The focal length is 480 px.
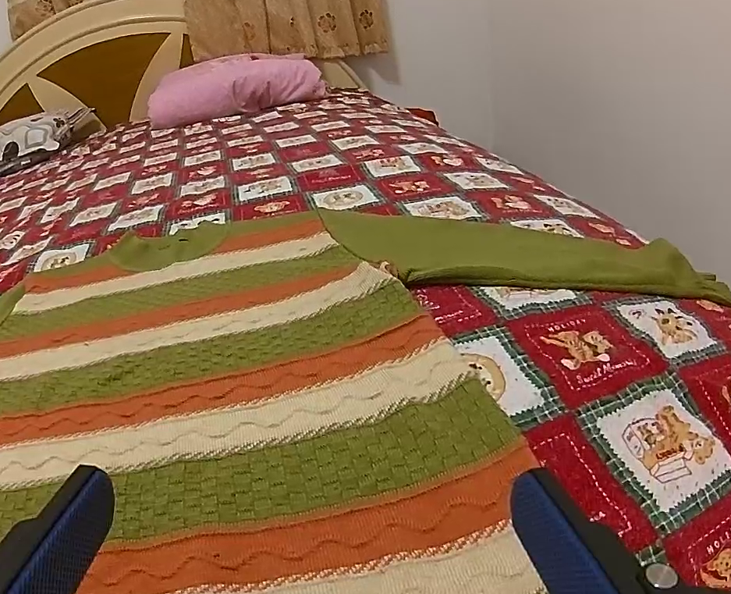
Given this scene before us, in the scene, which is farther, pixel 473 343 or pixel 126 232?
pixel 126 232

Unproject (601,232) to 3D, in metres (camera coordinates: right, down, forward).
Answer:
(0.289, -0.082, 0.537)

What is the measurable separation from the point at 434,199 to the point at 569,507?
1.744 ft

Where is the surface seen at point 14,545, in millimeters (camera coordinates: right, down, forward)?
(-66, 47, 65)

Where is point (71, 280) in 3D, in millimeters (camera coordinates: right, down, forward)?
(-327, -24, 469)

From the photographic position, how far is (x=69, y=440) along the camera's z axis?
0.255m

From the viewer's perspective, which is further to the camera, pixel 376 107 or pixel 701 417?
pixel 376 107

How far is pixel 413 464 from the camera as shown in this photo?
23.8 cm

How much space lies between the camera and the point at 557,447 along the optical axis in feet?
0.803

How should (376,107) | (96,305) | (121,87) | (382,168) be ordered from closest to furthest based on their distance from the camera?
(96,305) < (382,168) < (376,107) < (121,87)

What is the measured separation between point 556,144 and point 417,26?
777 mm

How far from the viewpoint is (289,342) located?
33.7 centimetres

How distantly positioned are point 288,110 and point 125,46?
2.806ft

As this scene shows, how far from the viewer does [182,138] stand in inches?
45.15

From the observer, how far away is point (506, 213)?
0.554 metres

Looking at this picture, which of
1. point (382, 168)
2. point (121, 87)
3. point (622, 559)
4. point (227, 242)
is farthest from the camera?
point (121, 87)

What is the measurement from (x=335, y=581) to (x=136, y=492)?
120mm

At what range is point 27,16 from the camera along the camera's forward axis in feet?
4.390

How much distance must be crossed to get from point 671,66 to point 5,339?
1.630 meters

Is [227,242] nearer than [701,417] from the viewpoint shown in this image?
No

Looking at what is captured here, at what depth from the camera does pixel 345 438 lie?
255 millimetres

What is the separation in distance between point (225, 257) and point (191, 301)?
91 millimetres

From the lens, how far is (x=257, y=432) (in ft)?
0.859
